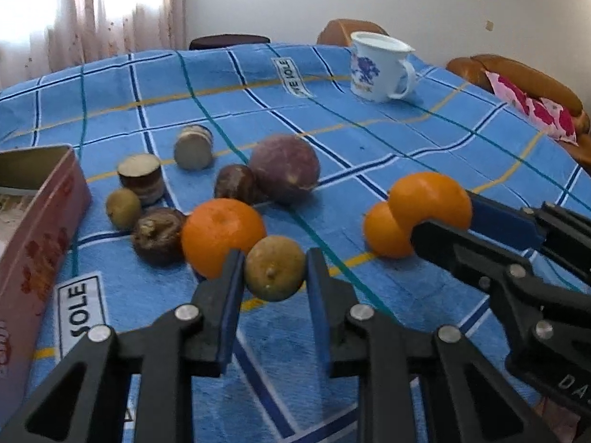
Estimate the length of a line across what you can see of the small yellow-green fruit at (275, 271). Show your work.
Real size ~ 2.7 cm
Edges: (275, 235), (275, 302)
Size in the image = 302 - 235 = 67 px
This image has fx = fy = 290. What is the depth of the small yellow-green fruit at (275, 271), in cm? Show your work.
Depth = focal length * real size / size in the image = 290 * 2.7 / 67 = 11.7 cm
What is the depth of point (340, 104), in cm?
39.8
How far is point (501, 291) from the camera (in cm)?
7.2
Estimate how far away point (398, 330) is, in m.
0.067
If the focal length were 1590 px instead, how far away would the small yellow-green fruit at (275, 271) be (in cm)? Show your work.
Depth = focal length * real size / size in the image = 1590 * 2.7 / 67 = 64.1 cm
